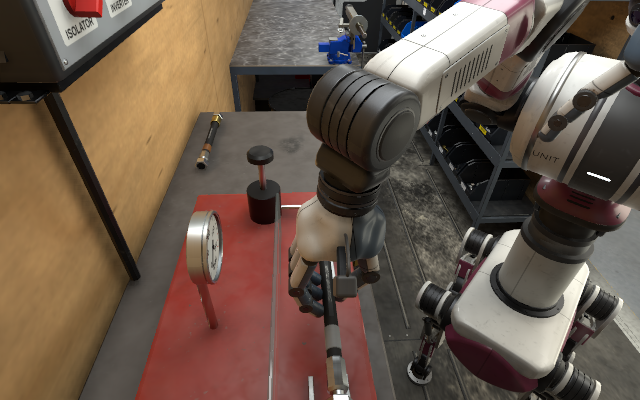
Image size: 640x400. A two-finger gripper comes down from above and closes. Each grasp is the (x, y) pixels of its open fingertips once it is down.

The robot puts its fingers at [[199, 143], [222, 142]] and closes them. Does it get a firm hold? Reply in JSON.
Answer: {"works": true}

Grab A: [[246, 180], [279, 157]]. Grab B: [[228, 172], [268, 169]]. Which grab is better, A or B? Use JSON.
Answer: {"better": "A", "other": "finger_hits_object"}

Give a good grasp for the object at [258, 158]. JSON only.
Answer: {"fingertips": [[241, 169], [280, 166]]}

